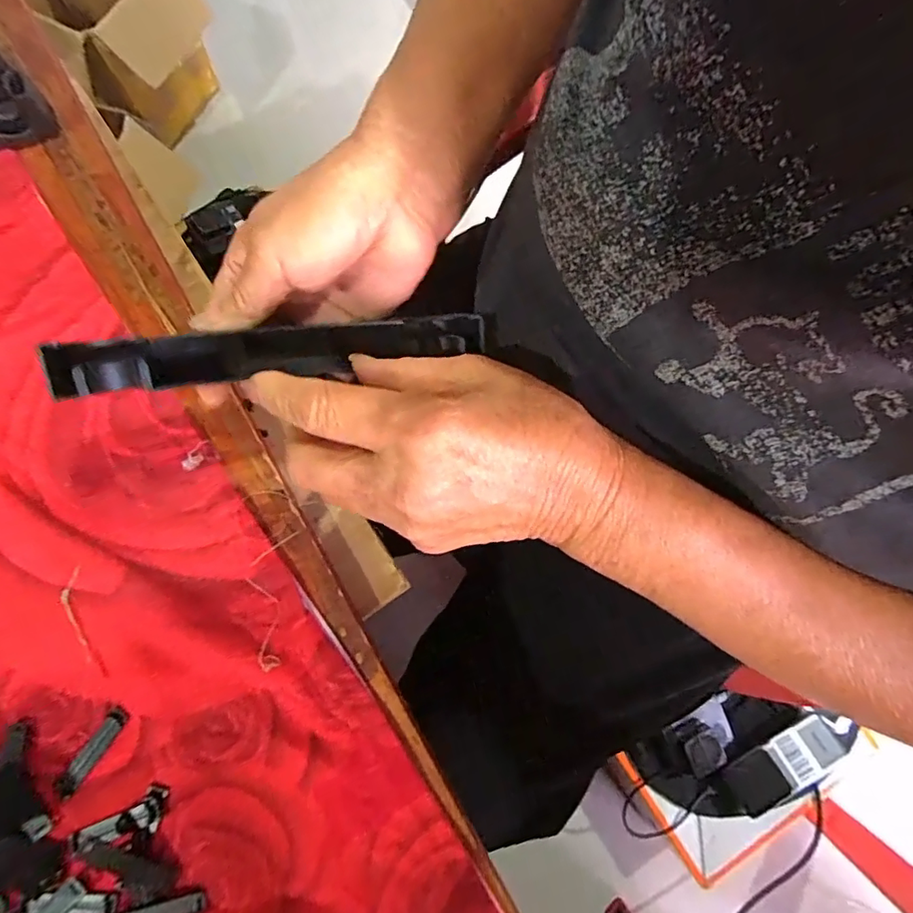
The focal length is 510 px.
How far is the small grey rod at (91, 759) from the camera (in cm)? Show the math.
Edges: (125, 710), (58, 797)
True size ≈ 5.7 cm
Size in pixels = √((125 − 58)² + (797 − 710)²) = 110 px
Depth = focal length × true size ÷ size in pixels = 510 × 5.7 ÷ 110 = 26.4 cm
